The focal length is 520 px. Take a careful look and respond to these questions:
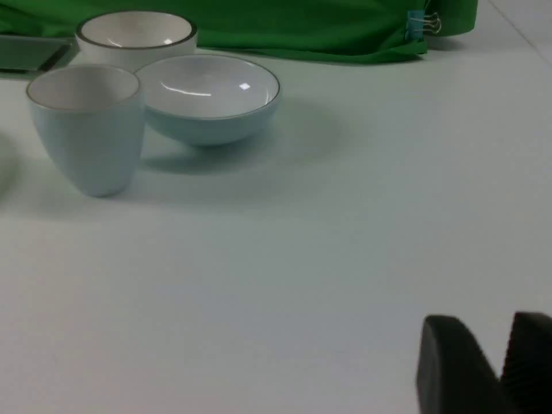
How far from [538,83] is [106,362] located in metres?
0.530

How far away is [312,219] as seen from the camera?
37.5 cm

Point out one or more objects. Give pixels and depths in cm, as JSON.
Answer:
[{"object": "bowl", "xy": [207, 91], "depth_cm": 51.1}]

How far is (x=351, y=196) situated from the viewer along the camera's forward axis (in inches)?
15.68

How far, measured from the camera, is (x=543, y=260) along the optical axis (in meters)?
0.343

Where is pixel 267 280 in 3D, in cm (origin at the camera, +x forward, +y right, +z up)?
(32.6, -0.5, -4.6)

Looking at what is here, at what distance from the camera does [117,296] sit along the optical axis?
314 mm

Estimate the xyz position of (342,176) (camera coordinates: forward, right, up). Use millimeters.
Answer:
(421, 54, 24)

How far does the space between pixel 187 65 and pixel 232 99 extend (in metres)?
0.056

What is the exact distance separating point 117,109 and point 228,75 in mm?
177

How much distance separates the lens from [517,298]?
1.034 feet

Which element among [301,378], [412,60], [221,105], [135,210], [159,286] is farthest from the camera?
[412,60]

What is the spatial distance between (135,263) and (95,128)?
91mm

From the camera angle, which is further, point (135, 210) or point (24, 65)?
point (24, 65)

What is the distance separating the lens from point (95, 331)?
29.4cm

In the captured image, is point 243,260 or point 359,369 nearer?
point 359,369

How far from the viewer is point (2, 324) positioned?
11.68 inches

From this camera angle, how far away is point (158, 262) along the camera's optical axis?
0.337 meters
